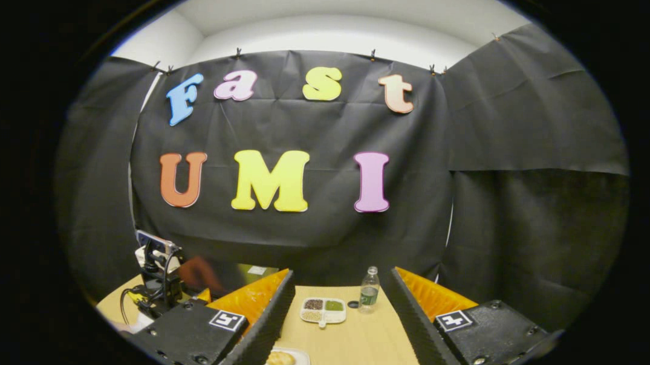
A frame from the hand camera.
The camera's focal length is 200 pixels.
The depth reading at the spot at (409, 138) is 86.1 centimetres.
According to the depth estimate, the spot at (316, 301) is 60.1 centimetres from the camera.
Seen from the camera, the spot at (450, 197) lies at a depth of 82.4 centimetres.
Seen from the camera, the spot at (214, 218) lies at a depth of 79.7 centimetres.
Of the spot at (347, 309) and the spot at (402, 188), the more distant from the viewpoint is the spot at (402, 188).
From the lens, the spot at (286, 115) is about 88.6 centimetres away.
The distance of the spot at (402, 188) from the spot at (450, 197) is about 26.4 centimetres.
